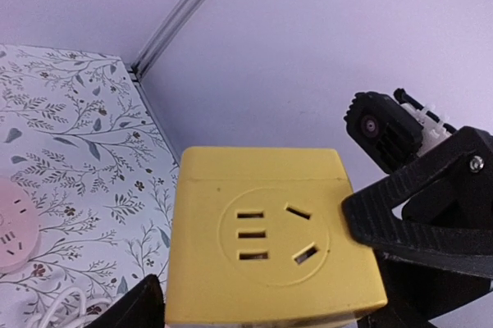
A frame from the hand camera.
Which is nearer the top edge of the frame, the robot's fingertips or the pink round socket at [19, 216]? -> The pink round socket at [19, 216] is nearer the top of the frame than the robot's fingertips.
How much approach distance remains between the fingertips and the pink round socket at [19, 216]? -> 10.0 centimetres from the fingertips.
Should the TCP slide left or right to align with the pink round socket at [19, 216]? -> Confirmed: left.
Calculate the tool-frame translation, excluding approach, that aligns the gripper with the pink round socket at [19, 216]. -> Move the gripper 25.4 centimetres left and 6.8 centimetres down.
